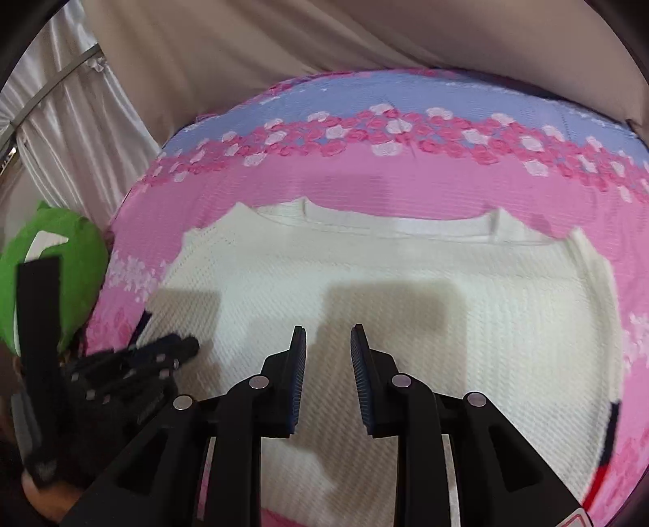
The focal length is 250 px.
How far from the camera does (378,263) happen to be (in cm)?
20.1

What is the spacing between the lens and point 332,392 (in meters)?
0.166

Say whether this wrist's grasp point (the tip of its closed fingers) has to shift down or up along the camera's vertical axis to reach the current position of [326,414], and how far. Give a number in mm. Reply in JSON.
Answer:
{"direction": "down", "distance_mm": 64}

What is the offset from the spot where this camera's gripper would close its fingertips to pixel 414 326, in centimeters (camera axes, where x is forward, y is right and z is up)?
(4.0, 6.2, -0.1)

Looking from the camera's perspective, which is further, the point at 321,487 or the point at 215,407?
the point at 321,487

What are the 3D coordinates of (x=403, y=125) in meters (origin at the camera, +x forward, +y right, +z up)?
(0.287, 0.105, 0.200)

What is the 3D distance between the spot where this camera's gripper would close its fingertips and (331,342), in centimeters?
5.6

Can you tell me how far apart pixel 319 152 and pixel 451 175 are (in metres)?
0.169

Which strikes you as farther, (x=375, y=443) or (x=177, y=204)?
(x=177, y=204)

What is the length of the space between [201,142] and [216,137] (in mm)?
50

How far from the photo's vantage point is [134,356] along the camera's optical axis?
15.3 cm

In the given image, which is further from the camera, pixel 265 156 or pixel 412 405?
pixel 265 156

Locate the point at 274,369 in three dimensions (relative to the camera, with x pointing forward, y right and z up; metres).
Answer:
(0.091, -0.020, -0.037)

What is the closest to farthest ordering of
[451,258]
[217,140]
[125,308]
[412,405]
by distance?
[412,405] → [451,258] → [125,308] → [217,140]

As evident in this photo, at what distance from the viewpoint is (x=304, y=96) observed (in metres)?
0.414

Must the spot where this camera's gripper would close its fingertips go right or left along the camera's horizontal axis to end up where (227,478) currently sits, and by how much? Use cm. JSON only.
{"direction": "left", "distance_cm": 2.4}

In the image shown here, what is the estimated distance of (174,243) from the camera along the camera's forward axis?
1.021 feet

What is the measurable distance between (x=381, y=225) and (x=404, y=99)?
0.877 ft

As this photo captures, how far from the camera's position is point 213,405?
2.86 inches

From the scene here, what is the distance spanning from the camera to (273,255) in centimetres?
23.4

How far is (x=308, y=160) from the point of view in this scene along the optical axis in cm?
30.2

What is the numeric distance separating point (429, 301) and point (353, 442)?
116 millimetres

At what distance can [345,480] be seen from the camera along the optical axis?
13.2 centimetres

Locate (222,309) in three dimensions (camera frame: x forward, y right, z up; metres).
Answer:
(0.222, -0.098, -0.034)

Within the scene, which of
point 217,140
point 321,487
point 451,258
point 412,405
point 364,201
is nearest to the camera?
point 412,405

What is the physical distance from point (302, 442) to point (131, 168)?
78.1cm
